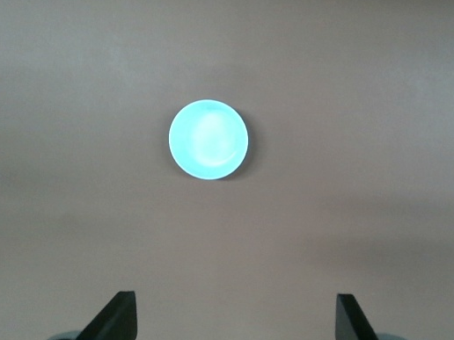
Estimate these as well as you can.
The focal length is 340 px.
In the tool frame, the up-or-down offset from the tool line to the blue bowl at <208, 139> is 77 mm up.
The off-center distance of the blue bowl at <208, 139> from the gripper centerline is 73 mm to the left.
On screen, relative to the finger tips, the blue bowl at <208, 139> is higher.
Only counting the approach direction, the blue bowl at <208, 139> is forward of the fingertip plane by 404 mm.
